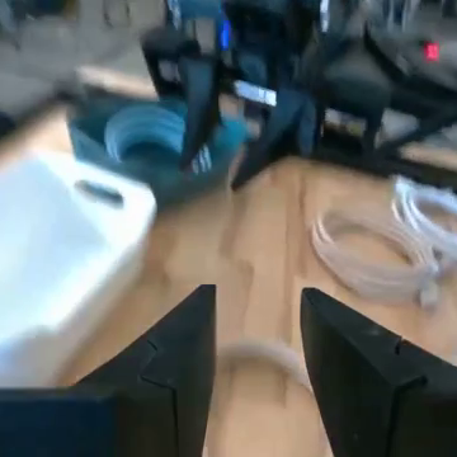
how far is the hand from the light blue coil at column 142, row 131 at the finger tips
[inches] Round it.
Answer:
17 in.
